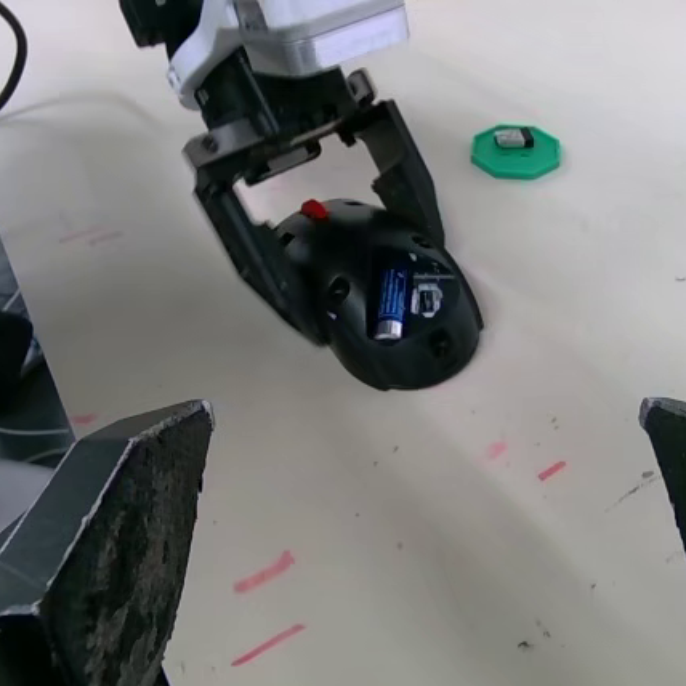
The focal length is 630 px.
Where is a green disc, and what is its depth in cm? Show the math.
Position in the image: (500, 161)
Edges: (472, 152), (560, 152)
Apparent size = 560 − 472 = 88 px
Real size ≈ 4.4 cm
Distance = focal length × real size / apparent size = 630 × 4.4 / 88 = 31.5 cm
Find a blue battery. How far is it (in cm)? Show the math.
Position in the image: (393, 276)
Edges: (387, 340), (396, 268)
Apparent size = √((396 − 387)² + (340 − 268)²) = 73 px
Real size ≈ 2.8 cm
Distance = focal length × real size / apparent size = 630 × 2.8 / 73 = 24.2 cm
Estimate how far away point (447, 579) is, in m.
0.20
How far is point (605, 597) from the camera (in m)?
0.19
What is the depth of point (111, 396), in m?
0.25
